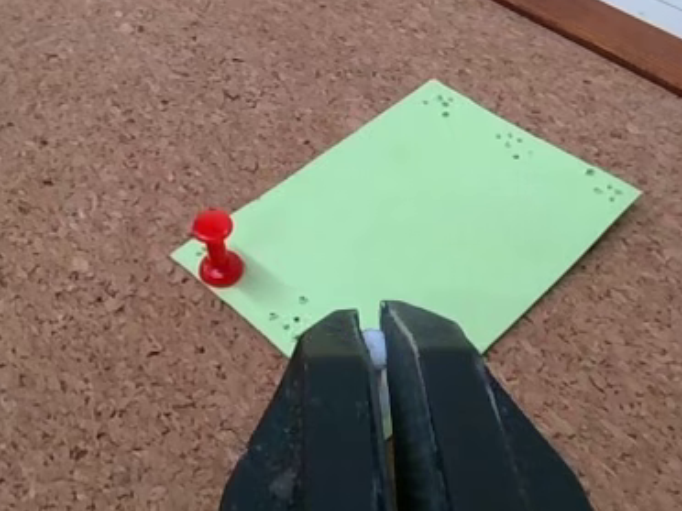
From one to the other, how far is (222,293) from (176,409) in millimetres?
23

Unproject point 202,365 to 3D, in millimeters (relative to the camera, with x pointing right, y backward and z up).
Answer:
(-22, -115, -18)

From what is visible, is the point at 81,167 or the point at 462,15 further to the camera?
the point at 462,15

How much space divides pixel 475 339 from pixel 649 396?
0.03 m

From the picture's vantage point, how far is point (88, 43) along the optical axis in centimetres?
17.0

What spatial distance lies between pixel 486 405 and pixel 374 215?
69 mm

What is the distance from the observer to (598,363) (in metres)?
0.12

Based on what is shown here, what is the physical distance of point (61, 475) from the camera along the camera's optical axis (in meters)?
0.10

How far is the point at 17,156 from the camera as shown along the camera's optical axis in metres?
0.14

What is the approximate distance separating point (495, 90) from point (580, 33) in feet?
0.11

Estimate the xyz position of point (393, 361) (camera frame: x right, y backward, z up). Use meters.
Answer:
(0.006, -0.090, -0.013)

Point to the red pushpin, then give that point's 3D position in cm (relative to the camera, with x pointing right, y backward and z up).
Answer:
[215,250], at (-2.1, -12.1, 0.1)

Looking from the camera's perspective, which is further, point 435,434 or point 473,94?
point 473,94

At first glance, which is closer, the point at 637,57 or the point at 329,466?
the point at 329,466

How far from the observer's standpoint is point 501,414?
0.07 m

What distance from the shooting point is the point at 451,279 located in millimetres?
129

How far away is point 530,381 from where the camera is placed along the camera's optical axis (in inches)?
4.59

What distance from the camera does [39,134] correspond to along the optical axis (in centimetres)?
14.8

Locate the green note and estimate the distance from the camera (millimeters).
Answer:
(413, 224), 137 millimeters
